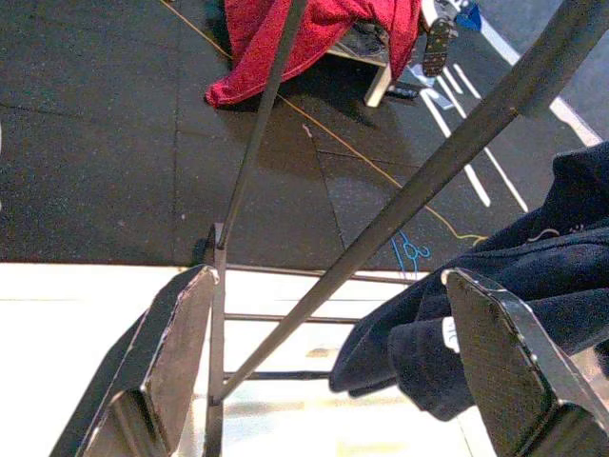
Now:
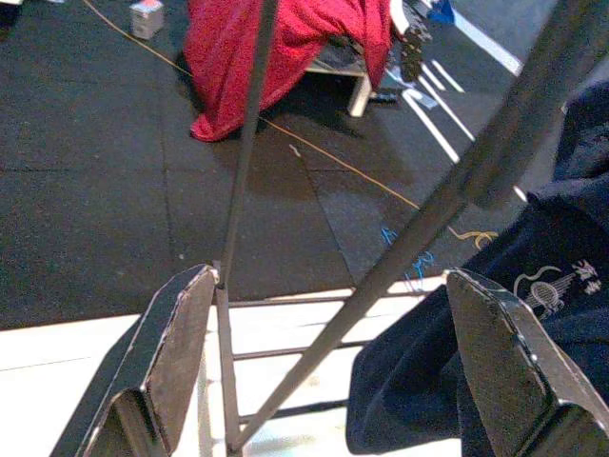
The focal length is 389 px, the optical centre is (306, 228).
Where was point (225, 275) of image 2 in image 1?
[225, 237]
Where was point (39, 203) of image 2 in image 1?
[48, 144]
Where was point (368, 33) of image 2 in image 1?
[396, 21]
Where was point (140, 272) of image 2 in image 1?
[141, 226]
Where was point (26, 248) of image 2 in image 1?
[30, 187]
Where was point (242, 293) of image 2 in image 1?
[239, 259]
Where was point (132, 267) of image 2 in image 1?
[134, 219]
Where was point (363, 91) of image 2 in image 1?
[381, 82]
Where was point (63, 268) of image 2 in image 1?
[65, 210]
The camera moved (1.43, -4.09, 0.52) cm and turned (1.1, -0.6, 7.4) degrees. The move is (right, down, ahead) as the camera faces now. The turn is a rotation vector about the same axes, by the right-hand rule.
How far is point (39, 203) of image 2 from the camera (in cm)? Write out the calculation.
Match in image 1: (48, 144)
Lens distortion: small
Corrected for the turn = (48, 144) rotated by (-1.1, 0.6, -7.4) degrees = (47, 186)
Shift in y = 186 - 203 = -17 px
Pixels from centre = 186 - 228 = -42 px
Depth = (focal length · move down - pixels from centre · move ahead) / shift = (389 · (-4.09) - (-42) · 0.52) / (-17) = (-1591.01 - (-21.84)) / (-17) = -1569.17 / (-17) = 92.3 cm
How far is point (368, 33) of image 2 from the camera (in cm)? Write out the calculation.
Match in image 1: (396, 21)
Lens distortion: small
Corrected for the turn = (396, 21) rotated by (-1.1, 0.6, -7.4) degrees = (373, 20)
Shift in y = 20 - 33 = -13 px
Pixels from centre = 20 - 228 = -208 px
Depth = (focal length · move down - pixels from centre · move ahead) / shift = (389 · (-4.09) - (-208) · 0.52) / (-13) = (-1591.01 - (-108.16)) / (-13) = -1482.85 / (-13) = 114.1 cm
